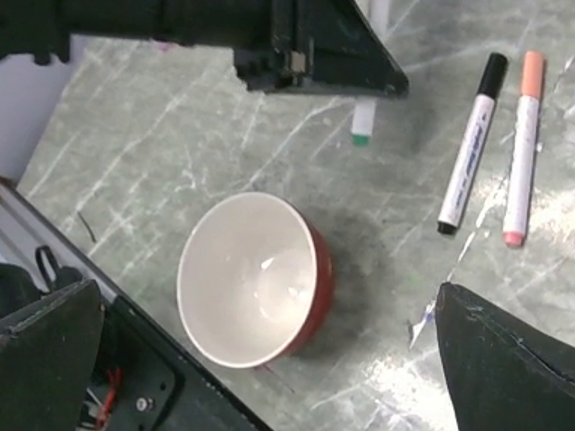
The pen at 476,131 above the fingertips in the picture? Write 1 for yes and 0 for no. 1
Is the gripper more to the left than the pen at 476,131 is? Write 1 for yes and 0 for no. 1
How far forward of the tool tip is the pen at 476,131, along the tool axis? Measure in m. About 0.21 m
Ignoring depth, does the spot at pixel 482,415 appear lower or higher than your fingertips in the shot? Lower
